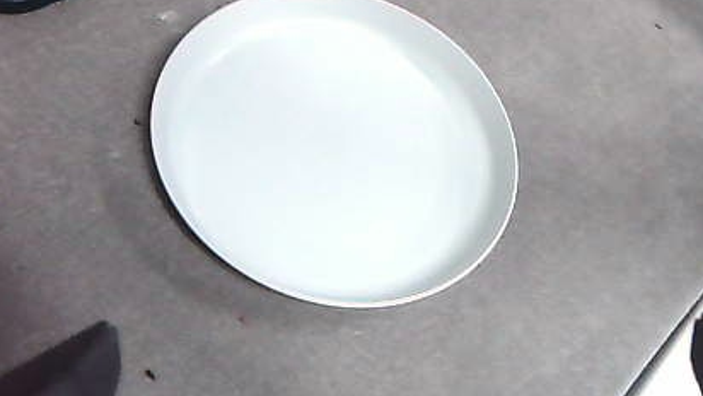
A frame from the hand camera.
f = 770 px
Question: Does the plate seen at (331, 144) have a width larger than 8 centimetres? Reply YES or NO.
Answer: YES.

